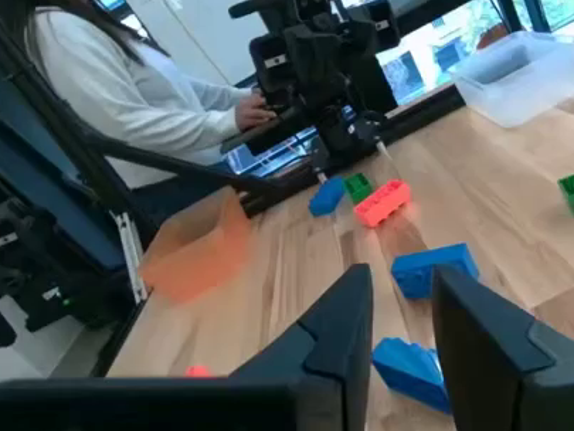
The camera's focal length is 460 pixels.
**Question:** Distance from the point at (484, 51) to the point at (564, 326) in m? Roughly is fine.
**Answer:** Approximately 0.53 meters.

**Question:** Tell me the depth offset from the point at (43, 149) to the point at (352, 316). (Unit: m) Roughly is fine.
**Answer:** Approximately -2.84 meters.

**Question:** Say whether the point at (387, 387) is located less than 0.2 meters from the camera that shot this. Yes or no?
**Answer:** No.

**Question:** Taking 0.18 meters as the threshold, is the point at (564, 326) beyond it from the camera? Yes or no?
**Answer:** Yes.

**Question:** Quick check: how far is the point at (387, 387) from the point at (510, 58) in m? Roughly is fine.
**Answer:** Approximately 0.57 meters.

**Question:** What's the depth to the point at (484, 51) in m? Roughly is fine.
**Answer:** Approximately 0.67 meters.

